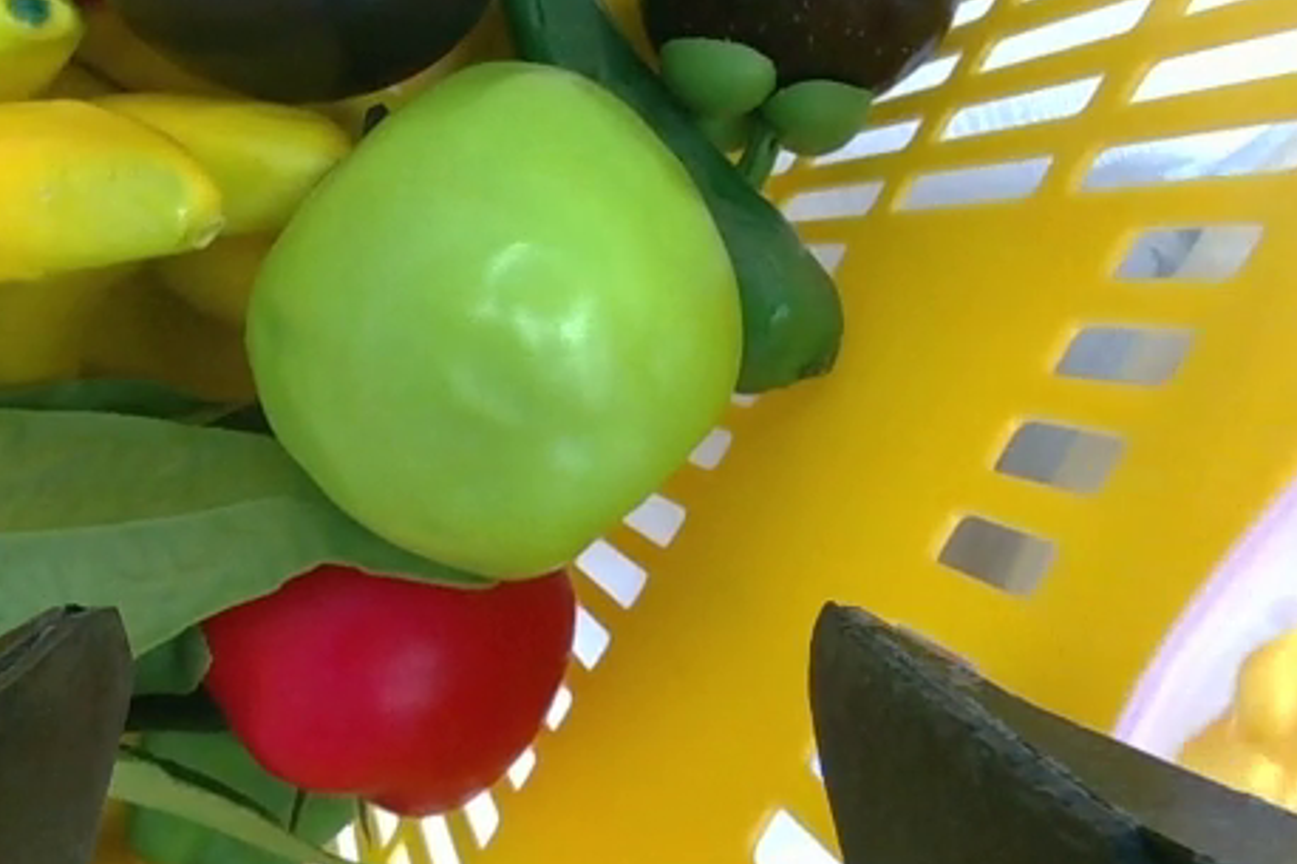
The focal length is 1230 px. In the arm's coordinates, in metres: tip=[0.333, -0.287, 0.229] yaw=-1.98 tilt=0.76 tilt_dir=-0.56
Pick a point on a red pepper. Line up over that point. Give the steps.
Red pepper: pixel (380, 675)
Going straight down, the gripper lands at: (417, 568)
Offset right in the image ≈ -0.005 m
Offset up in the image ≈ -0.024 m
Image right, in the arm's axes = (cos(yaw), sin(yaw)) = (cos(-1.98), sin(-1.98)) = (-0.398, -0.917)
Image up, in the arm's axes = (-sin(yaw), cos(yaw)) = (0.917, -0.398)
Move = offset right * image right + offset up * image up = -0.005 * (-0.398, -0.917) + (-0.024) * (0.917, -0.398) = (-0.020, 0.014) m
Goal = tip + move = (0.333, -0.287) + (-0.020, 0.014) = (0.313, -0.273) m
Distance to move = sqrt((-0.020)^2 + 0.014^2) = 0.024 m
Already lined up (within 0.02 m)? 0.024 >= 0.02, so no
